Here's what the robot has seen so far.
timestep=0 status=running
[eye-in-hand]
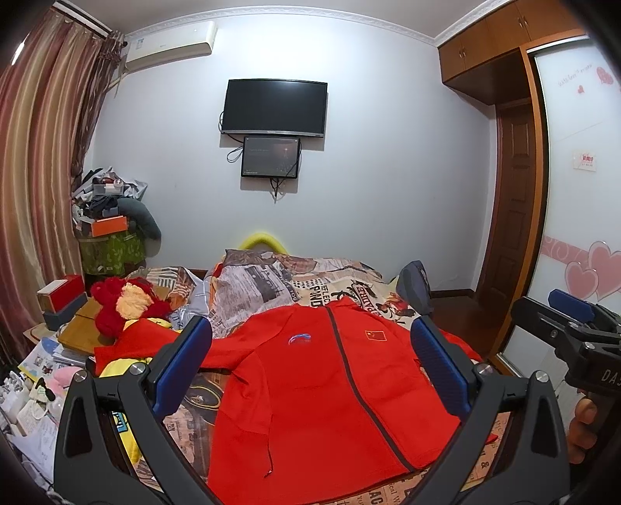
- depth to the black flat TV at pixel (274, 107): 5 feet
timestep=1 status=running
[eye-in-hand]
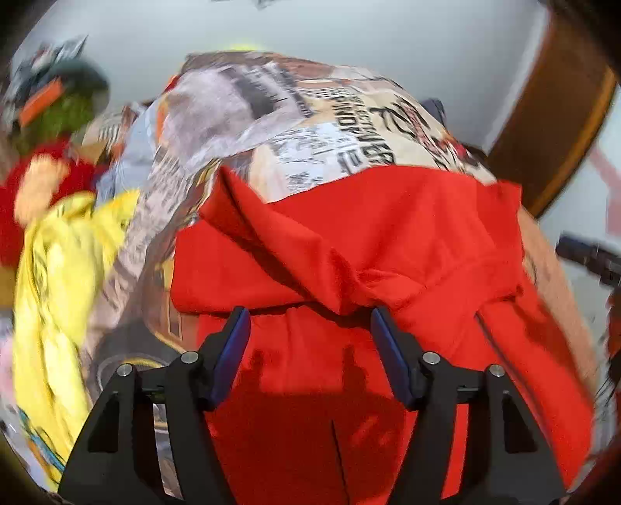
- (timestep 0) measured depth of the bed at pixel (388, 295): 3 feet
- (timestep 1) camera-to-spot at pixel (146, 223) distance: 1 foot
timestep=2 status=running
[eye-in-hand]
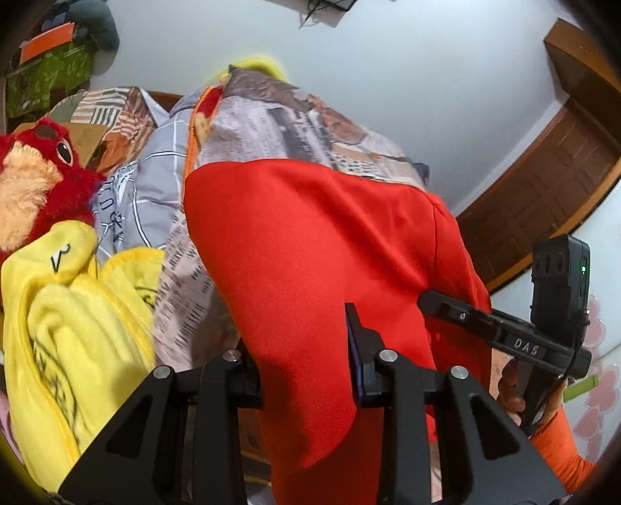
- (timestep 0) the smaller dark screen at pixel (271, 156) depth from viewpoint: 5 feet
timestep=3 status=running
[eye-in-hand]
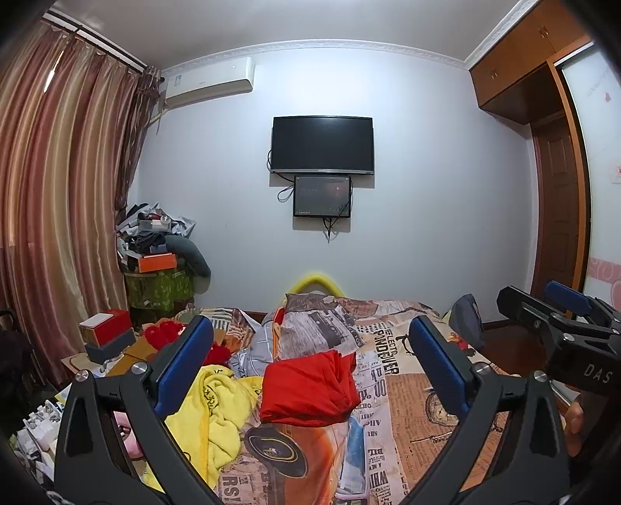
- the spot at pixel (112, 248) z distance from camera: 4 feet
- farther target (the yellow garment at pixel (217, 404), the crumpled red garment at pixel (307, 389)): The crumpled red garment
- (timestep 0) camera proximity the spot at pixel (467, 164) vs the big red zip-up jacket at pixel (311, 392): The big red zip-up jacket at pixel (311, 392)
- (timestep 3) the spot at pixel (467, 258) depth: 5 feet
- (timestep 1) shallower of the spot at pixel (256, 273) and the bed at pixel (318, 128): The spot at pixel (256, 273)
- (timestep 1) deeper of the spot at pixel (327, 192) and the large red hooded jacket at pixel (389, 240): The spot at pixel (327, 192)
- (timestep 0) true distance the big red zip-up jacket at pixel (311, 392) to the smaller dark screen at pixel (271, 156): 5 feet
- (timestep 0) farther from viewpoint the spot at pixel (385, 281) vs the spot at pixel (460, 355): The spot at pixel (385, 281)
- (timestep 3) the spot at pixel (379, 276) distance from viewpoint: 5 feet
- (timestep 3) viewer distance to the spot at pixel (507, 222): 5 feet
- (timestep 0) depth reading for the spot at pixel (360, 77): 5 feet
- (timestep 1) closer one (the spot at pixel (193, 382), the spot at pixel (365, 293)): The spot at pixel (193, 382)
